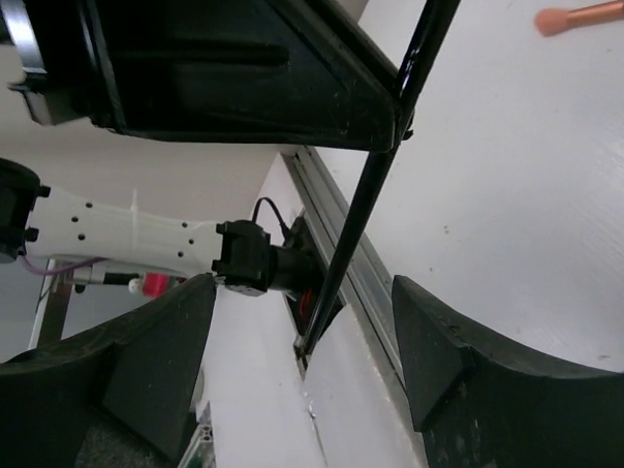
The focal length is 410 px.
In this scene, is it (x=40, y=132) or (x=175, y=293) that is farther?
(x=40, y=132)

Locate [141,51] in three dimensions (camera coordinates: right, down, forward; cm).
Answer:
(-4.8, -5.1, 11.2)

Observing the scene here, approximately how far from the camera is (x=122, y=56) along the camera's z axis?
110 mm

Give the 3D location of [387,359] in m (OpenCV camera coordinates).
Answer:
(0.080, 0.132, 0.427)

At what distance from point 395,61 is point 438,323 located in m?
0.481

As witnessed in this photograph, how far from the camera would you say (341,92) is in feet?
0.339

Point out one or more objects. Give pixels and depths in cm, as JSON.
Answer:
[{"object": "metal rail", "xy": [375, 307], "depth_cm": 46.0}, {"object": "thin black brush", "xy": [375, 193], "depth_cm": 12.1}, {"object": "coral-pink stick", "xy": [582, 14], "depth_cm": 29.1}, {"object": "white table", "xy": [515, 173], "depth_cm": 32.4}]

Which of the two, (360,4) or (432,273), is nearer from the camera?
(432,273)

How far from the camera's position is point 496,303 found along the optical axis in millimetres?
315

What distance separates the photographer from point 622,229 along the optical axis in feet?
0.812

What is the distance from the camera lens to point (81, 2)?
10.4 centimetres

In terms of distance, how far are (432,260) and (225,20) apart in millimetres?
323

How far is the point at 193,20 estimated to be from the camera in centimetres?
10.6

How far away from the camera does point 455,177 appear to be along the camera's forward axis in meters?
0.381

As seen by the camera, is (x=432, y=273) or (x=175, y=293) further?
(x=432, y=273)

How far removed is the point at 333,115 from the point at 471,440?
0.080 metres

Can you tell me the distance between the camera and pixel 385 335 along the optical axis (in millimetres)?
439

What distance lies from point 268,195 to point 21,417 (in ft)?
2.428
